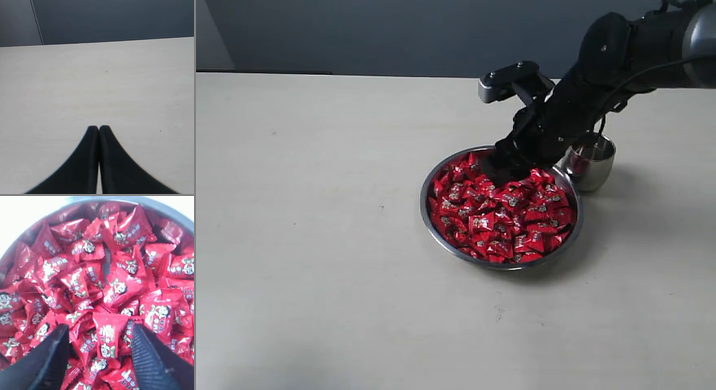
What depth would a depth sensor at the camera report for the spot at pixel 140,370 in cm? Just the number.
10.2
distance from camera to the spot at pixel 88,264 in cm? Just the number.
19.7
how far is it the spot at pixel 154,245 to the spot at pixel 88,264
I need it in cm. Just the number.
6.6
